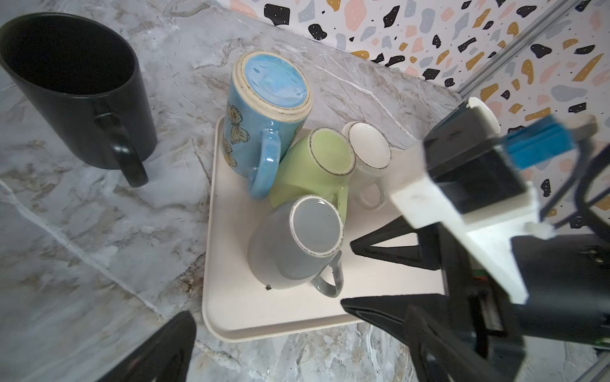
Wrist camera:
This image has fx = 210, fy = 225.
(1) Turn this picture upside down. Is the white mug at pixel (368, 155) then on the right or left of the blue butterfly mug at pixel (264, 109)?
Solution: left
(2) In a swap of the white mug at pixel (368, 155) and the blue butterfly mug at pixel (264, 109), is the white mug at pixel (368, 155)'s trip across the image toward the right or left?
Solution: left
